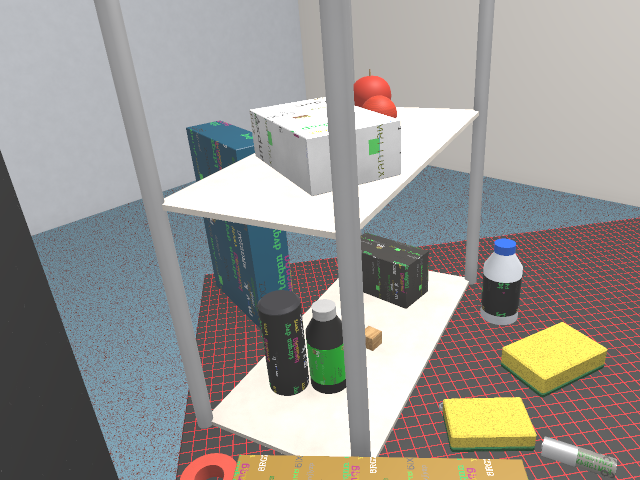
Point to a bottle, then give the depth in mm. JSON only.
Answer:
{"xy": [501, 284], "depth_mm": 750}

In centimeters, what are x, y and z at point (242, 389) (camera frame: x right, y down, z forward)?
(-10.4, 20.0, 68.8)

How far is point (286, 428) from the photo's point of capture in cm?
62.0

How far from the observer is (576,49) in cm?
301.5

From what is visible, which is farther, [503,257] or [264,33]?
[264,33]

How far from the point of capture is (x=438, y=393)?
662 millimetres

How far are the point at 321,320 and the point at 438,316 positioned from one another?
9.90 inches

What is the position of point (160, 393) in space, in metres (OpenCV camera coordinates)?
(-0.602, 0.579, 1.938)

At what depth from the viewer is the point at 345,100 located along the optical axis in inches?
14.20

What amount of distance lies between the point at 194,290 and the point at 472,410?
7.101ft

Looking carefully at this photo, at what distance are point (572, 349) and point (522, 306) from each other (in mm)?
154

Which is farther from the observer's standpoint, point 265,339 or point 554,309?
point 554,309

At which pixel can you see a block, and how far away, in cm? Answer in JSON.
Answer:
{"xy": [372, 338], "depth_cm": 72.8}

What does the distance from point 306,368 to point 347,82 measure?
1.374 ft

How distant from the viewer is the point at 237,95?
167.24 inches

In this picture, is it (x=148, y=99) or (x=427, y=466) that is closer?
(x=427, y=466)

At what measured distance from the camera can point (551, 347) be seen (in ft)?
2.220

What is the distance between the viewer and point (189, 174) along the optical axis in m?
4.126

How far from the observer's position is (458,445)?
0.572m
